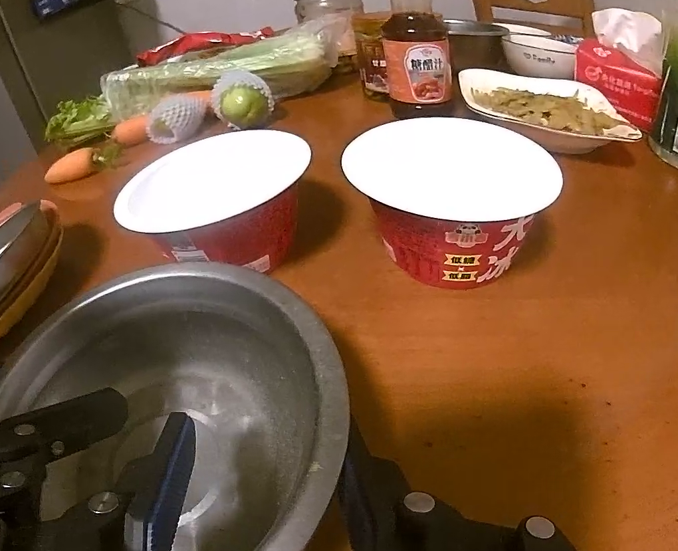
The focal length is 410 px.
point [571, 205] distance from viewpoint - 9.7 in.
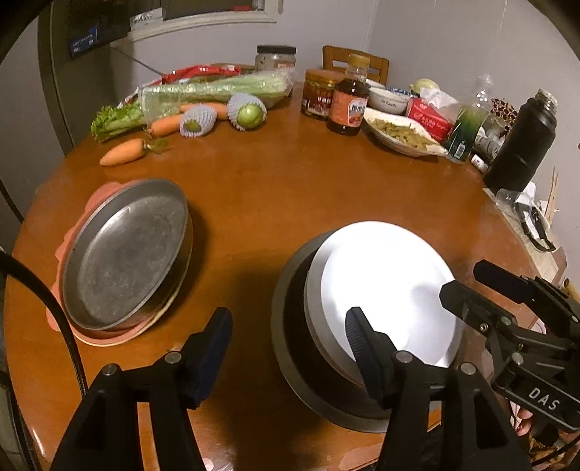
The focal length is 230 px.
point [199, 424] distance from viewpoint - 4.3 in.
